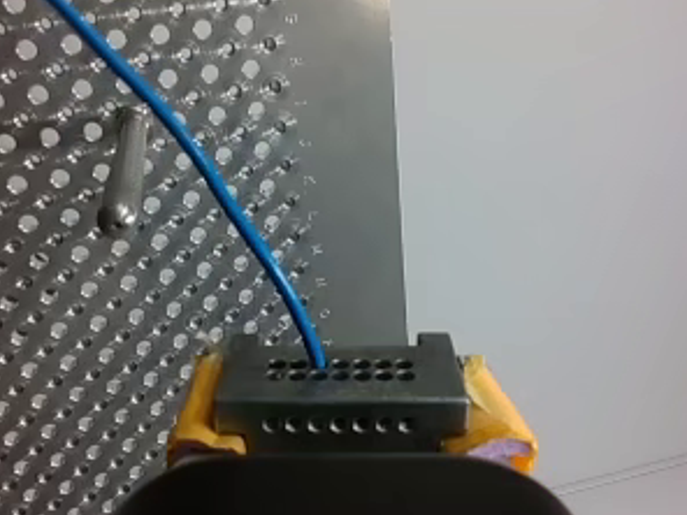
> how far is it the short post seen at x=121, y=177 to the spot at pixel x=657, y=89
112.4cm
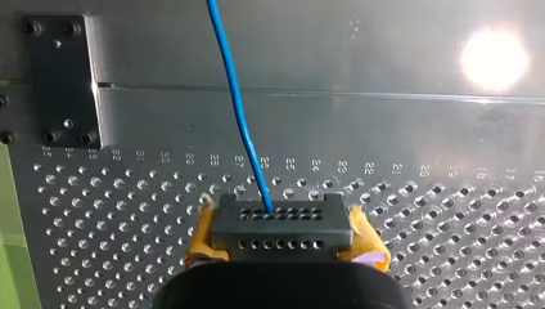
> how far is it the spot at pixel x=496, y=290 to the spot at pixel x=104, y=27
36.3cm
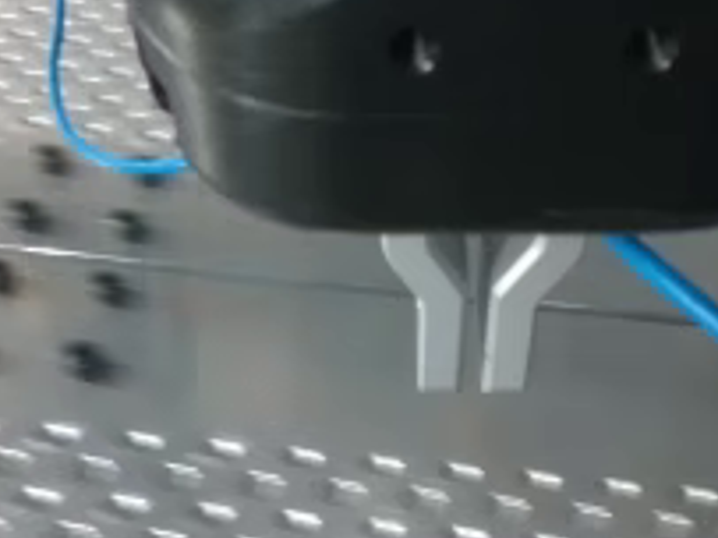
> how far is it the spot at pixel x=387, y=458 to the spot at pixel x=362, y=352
3.9cm
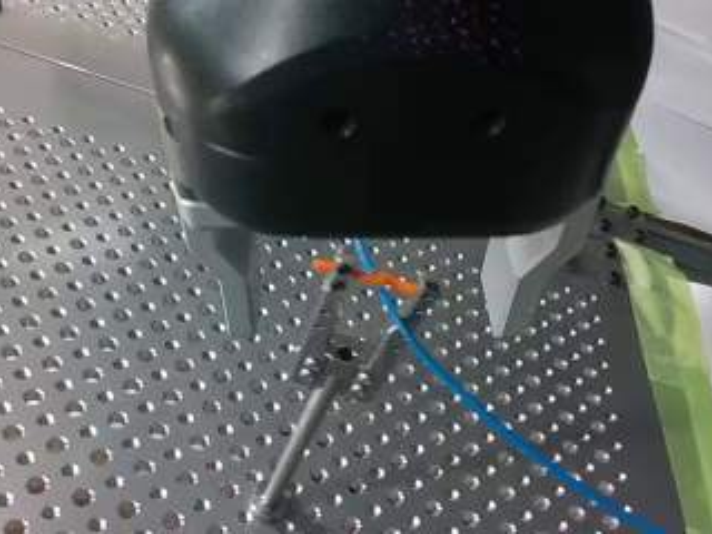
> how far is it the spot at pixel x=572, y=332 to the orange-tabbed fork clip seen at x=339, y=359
27.2cm
